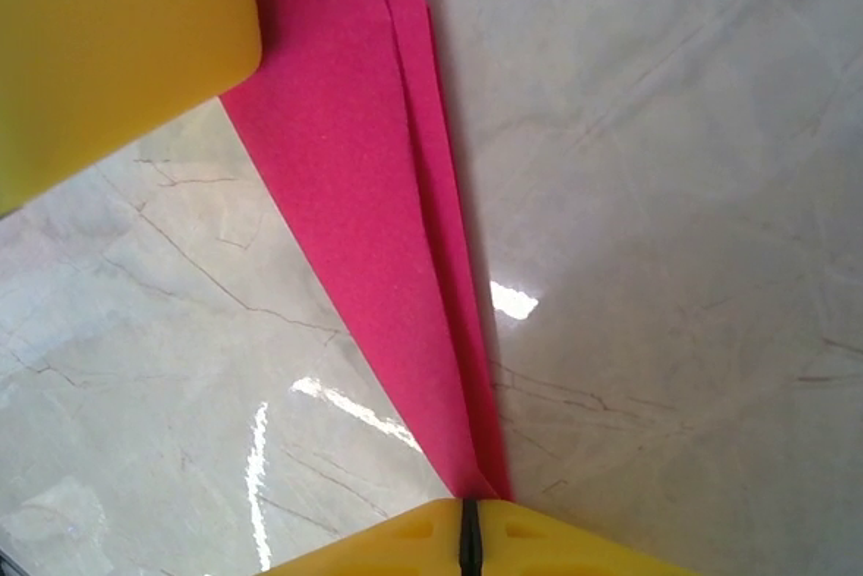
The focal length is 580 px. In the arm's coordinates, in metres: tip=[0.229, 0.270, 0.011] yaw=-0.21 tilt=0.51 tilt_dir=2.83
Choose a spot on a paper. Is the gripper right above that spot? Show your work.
Paper: at (365, 176)
Going straight down, the gripper lands at: (480, 516)
Offset right in the picture ≈ -0.016 m
Offset up in the picture ≈ 0.055 m
Picture right, in the arm's axes = (cos(yaw), sin(yaw)) = (cos(-0.21), sin(-0.21)) = (0.978, -0.208)
Picture up, in the arm's axes = (-sin(yaw), cos(yaw)) = (0.208, 0.978)
Move = offset right × picture right + offset up × picture up = -0.016 × (0.978, -0.208) + 0.055 × (0.208, 0.978) = (-0.004, 0.057) m
New position = tip + move = (0.229, 0.270) + (-0.004, 0.057) = (0.225, 0.327) m
Length of the move = √((-0.004)² + 0.057²) = 0.057 m
Lined up (within 0.02 m)? 0.057 ≥ 0.02, so no
